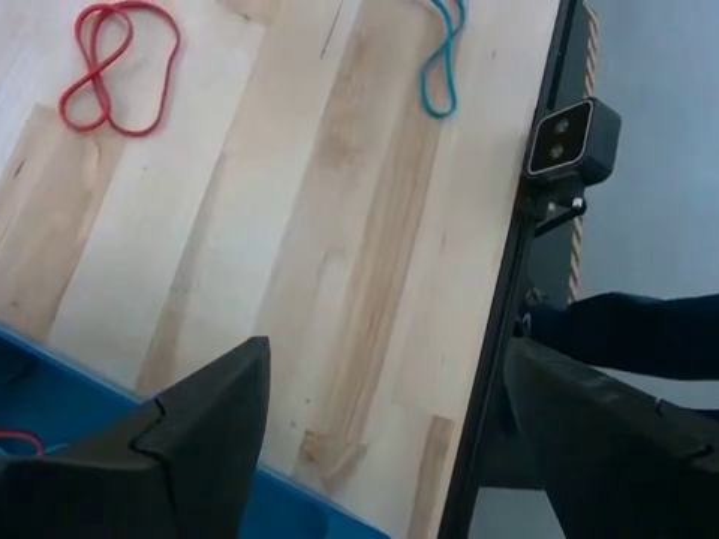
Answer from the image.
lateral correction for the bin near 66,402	left
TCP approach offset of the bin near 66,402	9 centimetres
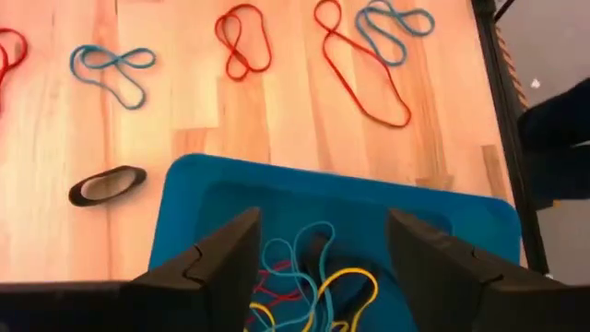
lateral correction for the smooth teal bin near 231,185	left
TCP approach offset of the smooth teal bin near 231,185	15 centimetres
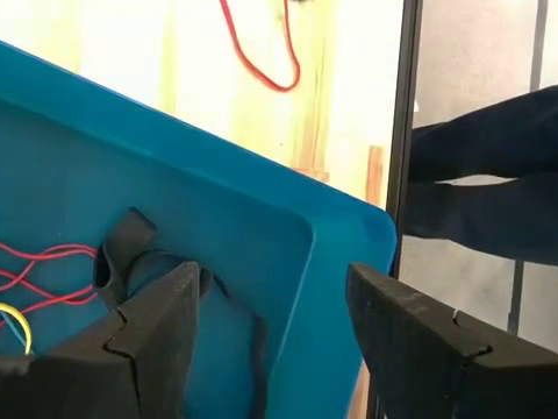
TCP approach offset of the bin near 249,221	14 centimetres
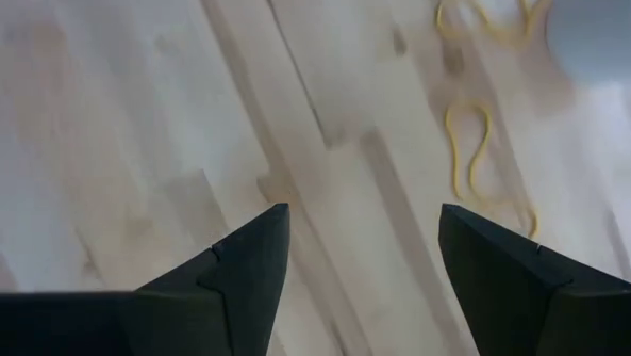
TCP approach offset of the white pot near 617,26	16 centimetres
